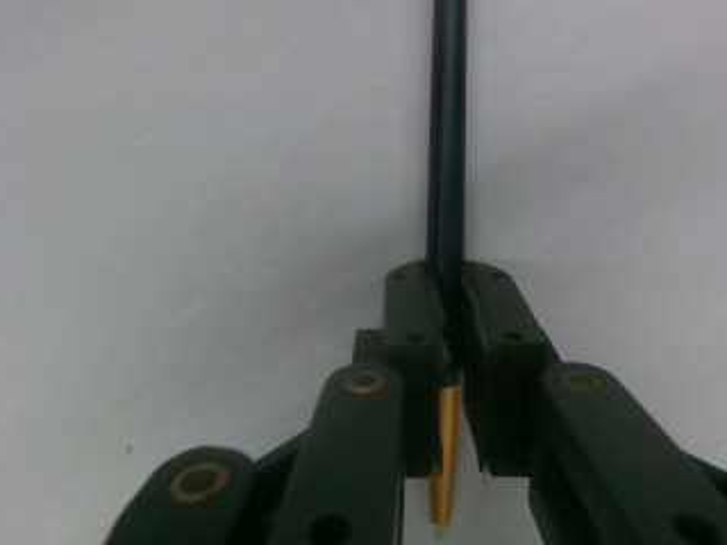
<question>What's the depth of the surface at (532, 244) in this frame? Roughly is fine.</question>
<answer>107 millimeters from the camera.</answer>
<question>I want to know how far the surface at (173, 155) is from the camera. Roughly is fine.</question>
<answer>105 millimeters or so.</answer>
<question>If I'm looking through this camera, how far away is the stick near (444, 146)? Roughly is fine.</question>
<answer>Looks like 98 millimeters.</answer>
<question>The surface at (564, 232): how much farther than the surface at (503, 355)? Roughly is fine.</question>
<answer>37 millimeters.</answer>
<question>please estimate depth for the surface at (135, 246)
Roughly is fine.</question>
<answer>Approximately 108 millimeters.</answer>
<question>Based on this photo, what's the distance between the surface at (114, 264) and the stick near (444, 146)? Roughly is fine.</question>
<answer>Roughly 74 millimeters in a straight line.</answer>
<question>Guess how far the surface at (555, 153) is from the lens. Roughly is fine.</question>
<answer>Somewhere near 103 millimeters.</answer>
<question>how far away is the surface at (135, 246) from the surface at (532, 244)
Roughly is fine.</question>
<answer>Somewhere around 87 millimeters.</answer>
